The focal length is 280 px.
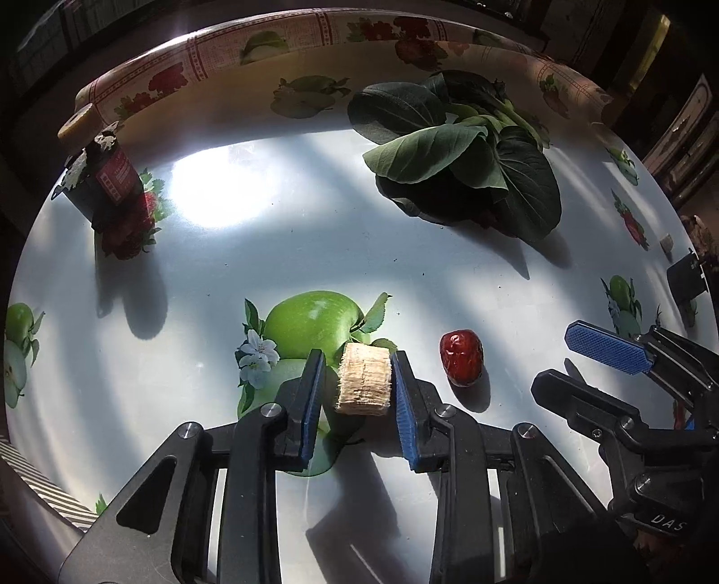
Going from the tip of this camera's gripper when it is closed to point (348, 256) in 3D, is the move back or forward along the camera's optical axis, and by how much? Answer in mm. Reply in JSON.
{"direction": "forward", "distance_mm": 21}

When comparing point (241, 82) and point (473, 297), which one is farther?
point (241, 82)

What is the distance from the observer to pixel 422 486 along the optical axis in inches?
4.25

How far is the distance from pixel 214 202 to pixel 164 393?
0.12 meters

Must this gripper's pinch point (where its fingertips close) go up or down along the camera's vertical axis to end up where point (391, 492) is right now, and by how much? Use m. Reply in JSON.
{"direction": "down", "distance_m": 0.060}

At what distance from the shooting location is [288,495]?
0.10 metres

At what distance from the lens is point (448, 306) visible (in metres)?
0.14

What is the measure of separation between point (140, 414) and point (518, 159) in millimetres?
297

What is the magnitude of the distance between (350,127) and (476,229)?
0.13m

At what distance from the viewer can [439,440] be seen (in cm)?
7.0

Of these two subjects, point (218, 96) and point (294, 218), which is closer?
point (294, 218)

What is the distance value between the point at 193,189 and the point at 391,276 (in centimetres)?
15.2

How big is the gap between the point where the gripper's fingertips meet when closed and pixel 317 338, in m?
0.02

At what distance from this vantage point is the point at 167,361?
120 millimetres

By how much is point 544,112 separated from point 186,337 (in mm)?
509

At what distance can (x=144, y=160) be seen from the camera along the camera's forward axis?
177 mm

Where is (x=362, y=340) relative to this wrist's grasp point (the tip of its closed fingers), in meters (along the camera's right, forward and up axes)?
(0.003, 0.004, 0.012)

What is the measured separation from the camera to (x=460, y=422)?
0.238ft

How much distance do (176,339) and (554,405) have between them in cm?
18.8

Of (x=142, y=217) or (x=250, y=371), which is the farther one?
(x=142, y=217)

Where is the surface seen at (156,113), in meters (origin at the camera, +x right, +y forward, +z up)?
(-0.203, 0.181, 0.183)

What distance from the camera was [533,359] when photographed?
0.14m

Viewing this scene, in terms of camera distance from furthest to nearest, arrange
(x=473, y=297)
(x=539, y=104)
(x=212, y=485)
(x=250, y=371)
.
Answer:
1. (x=539, y=104)
2. (x=473, y=297)
3. (x=250, y=371)
4. (x=212, y=485)

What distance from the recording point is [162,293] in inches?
5.26

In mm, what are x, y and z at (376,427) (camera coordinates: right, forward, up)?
(10, 119, -63)

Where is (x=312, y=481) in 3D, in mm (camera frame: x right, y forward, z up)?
(-20, 106, -87)

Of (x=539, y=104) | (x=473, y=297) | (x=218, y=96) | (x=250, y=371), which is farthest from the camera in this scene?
(x=539, y=104)
